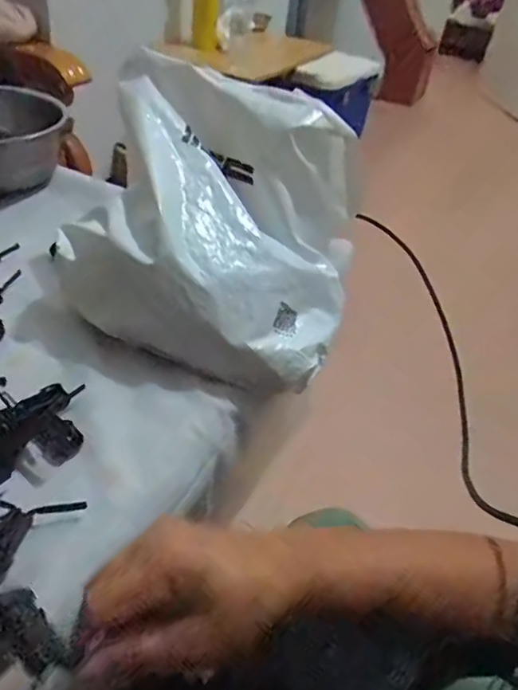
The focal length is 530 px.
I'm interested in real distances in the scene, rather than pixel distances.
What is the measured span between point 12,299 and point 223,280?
245 millimetres

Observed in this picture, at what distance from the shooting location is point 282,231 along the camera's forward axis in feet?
1.825

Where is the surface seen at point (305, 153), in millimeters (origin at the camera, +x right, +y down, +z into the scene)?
(49, -200, 557)

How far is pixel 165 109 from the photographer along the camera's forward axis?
0.549m

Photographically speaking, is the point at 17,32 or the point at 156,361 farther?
the point at 17,32

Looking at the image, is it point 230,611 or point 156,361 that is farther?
point 156,361

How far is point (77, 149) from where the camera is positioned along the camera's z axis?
5.074ft

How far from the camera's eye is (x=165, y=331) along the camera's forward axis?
496mm

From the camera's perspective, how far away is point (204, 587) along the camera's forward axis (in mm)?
255

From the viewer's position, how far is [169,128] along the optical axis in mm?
537

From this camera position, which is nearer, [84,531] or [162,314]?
[84,531]

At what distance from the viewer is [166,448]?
1.480 feet

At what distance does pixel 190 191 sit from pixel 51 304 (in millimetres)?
184

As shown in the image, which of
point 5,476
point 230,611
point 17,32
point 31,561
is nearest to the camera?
point 230,611

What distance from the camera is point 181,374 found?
19.72 inches

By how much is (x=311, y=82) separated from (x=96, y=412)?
2.121 meters

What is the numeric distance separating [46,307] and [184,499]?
0.879 ft

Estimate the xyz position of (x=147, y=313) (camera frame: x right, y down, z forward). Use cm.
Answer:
(-10.3, -2.9, 49.6)

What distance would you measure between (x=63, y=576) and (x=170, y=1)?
196.4 cm

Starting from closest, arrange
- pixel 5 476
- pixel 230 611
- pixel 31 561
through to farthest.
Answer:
pixel 230 611 → pixel 31 561 → pixel 5 476

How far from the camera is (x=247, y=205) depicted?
545 millimetres

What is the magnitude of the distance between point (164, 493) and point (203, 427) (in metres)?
0.085

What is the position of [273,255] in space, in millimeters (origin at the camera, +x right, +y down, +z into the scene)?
(14, -88, 525)
